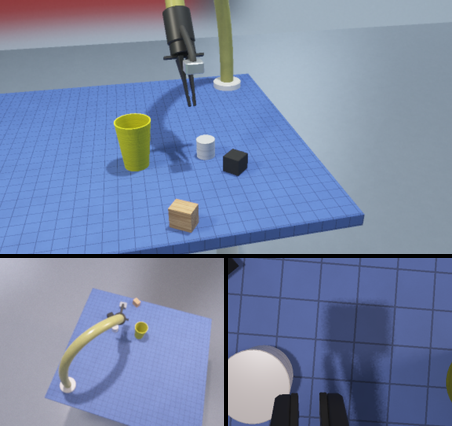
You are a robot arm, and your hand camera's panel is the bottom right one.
<question>Please report the distance between the lens and the cylinder at (x=253, y=383). I need it in cm. Digits only.</question>
<answer>17.4</answer>
<question>Who's closer to the camera, the surface at (x=321, y=359) or the surface at (x=247, y=370)?</question>
<answer>surface at (x=247, y=370)</answer>
<question>What's the distance to the surface at (x=344, y=352) from the camera position? I need it in cm. Digits only.</question>
<answer>22.4</answer>
<question>Between the cylinder at (x=253, y=383) and the surface at (x=321, y=359), what's the distance? I need it in cm. Digits only.</question>
<answer>6.2</answer>
<question>Estimate how far from the lens the surface at (x=297, y=382) is. I need it in cm. Digits only.</question>
<answer>22.1</answer>
<question>What's the depth to the surface at (x=405, y=336)? I need it in cm. Digits only.</question>
<answer>22.9</answer>
